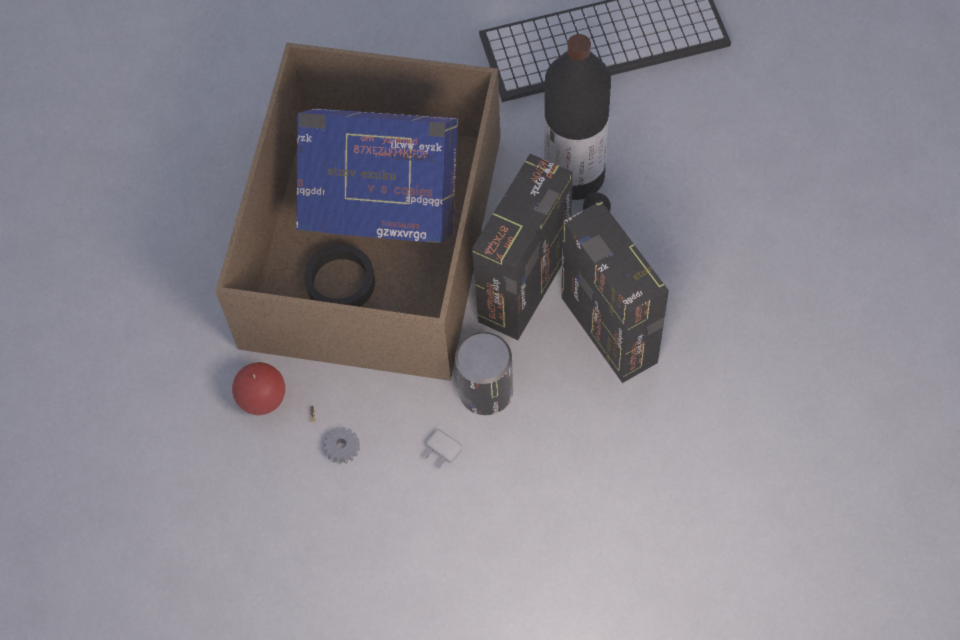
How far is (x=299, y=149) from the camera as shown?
84.54 inches

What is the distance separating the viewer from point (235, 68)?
2428mm

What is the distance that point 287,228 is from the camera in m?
2.292

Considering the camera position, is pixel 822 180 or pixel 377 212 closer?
pixel 377 212

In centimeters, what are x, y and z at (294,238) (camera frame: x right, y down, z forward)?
(-26.5, -11.6, 228.4)

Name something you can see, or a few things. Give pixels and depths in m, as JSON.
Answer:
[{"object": "keyboard", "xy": [610, 34], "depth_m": 2.412}, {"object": "charger", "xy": [442, 447], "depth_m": 2.112}]

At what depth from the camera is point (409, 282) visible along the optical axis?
2.245 meters

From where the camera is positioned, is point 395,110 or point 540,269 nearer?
point 540,269

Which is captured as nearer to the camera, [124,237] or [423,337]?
[423,337]

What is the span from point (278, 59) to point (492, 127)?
39.9cm

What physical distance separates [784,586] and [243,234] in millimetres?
840

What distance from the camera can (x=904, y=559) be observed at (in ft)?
6.692

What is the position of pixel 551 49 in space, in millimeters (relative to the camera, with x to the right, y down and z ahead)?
(107, -406, 2403)

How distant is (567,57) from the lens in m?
2.062

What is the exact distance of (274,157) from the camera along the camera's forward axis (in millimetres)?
2232

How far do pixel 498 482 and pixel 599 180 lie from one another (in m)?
0.473

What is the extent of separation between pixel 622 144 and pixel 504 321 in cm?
35.7

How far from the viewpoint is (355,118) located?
211.9cm
